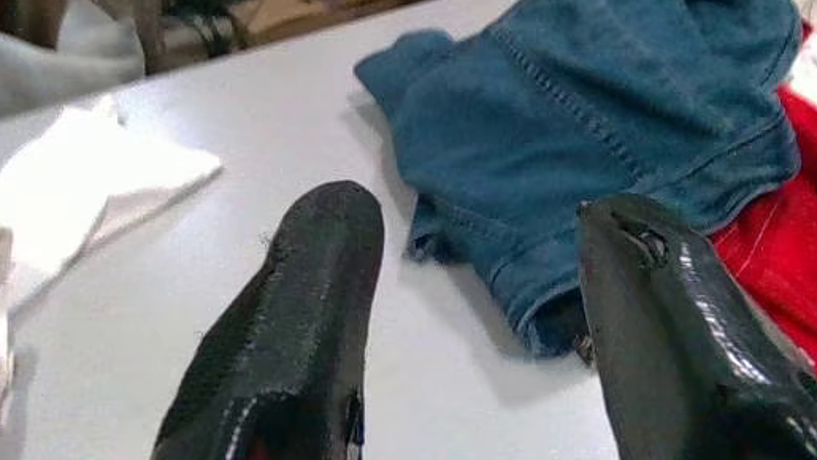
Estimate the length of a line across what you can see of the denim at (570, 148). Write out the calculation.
Physical size ≈ 27.3 cm
Endpoints: (410, 232), (801, 29)
Apparent size = √((801 − 410)² + (232 − 29)²) = 441 px
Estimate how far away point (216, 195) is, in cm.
47.1
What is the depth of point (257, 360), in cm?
6.2
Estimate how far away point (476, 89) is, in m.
0.400
